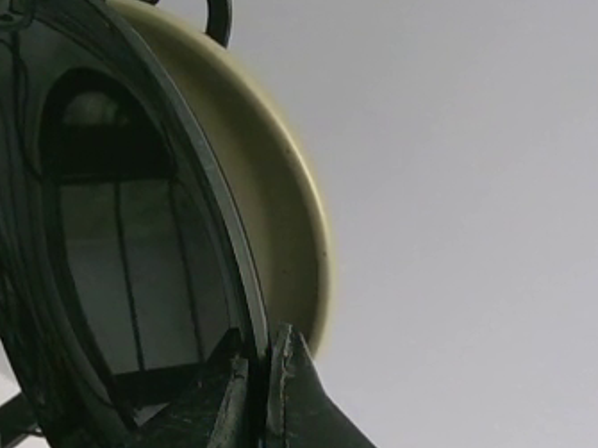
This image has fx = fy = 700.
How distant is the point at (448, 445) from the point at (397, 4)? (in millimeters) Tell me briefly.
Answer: I'd say 206 mm.
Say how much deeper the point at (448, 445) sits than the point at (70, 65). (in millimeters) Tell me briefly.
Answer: Around 173 mm, I think.
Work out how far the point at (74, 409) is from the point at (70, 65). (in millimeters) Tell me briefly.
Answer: Around 101 mm.
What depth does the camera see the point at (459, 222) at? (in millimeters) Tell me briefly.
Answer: Estimated at 299 mm.
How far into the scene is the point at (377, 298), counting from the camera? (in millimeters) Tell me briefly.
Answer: Somewhere near 329 mm.
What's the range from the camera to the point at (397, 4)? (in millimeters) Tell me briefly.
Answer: I'd say 280 mm.
